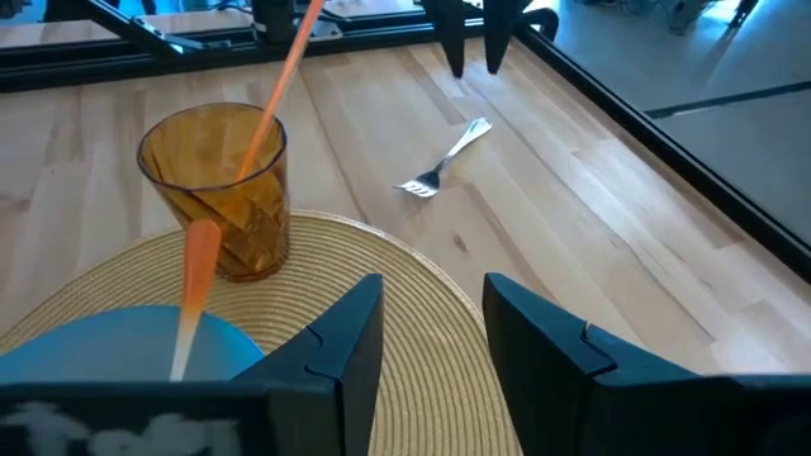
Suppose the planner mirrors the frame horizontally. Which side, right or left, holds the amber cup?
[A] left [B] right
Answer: [B]
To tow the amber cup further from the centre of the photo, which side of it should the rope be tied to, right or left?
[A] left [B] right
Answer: [A]
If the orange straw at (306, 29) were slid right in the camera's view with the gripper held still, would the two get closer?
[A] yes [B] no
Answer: [A]
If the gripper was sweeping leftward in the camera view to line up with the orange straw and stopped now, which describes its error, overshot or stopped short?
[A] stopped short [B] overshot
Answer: [A]
